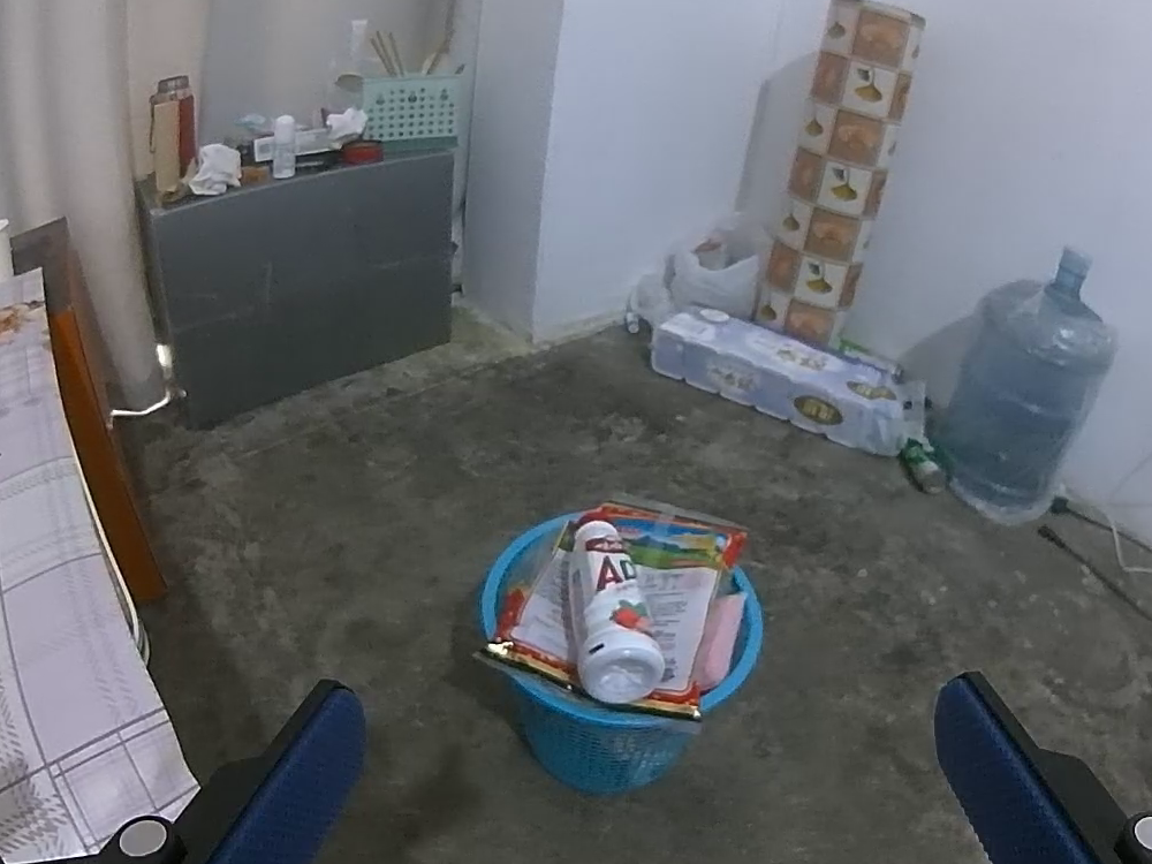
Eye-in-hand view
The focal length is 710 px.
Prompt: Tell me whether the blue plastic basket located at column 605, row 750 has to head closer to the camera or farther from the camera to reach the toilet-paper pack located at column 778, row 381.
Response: farther

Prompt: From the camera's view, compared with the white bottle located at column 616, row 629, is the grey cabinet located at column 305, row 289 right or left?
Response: left

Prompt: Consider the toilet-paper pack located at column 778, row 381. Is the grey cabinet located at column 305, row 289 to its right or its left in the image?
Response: left

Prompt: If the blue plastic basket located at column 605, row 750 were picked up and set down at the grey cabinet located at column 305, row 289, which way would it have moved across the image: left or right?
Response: left

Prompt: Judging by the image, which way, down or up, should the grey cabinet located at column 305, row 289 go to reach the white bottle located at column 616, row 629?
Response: down

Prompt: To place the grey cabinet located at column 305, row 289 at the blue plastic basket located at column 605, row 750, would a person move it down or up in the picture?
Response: down

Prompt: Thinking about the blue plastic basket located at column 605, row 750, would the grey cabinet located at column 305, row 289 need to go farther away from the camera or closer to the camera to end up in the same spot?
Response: closer

